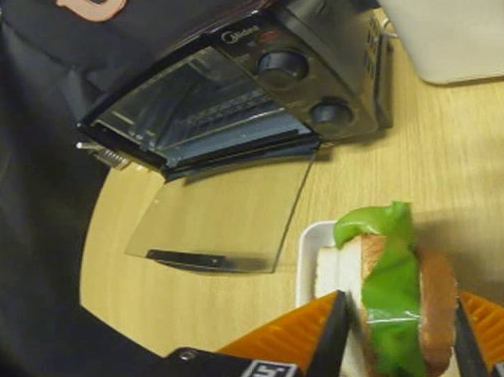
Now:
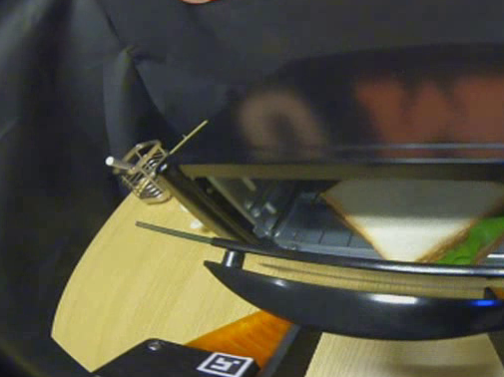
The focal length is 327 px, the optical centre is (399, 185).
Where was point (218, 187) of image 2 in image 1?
[108, 125]
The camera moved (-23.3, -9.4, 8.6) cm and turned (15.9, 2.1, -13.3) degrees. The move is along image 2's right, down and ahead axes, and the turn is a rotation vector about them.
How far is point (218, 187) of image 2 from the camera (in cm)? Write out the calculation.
Same point in image 1: (108, 125)
Lens distortion: too large to triangulate
Depth by eye ≈ 22.1 cm
